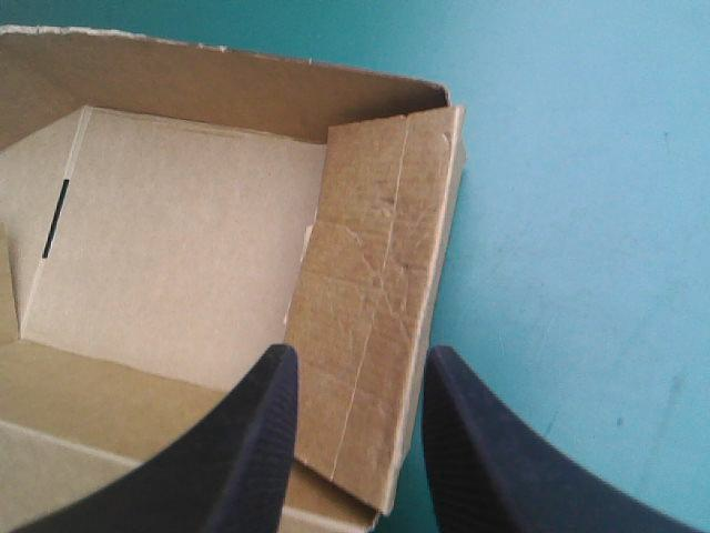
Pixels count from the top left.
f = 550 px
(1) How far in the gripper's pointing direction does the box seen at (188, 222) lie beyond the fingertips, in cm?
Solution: approx. 25 centimetres
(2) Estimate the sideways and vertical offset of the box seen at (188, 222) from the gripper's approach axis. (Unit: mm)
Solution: left by 114 millimetres / down by 47 millimetres
